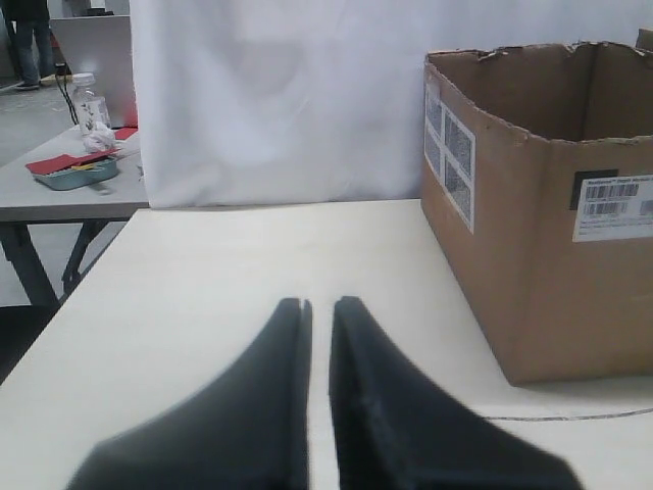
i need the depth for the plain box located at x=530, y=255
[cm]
34.3 centimetres
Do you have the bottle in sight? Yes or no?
yes
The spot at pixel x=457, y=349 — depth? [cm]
42.8 centimetres
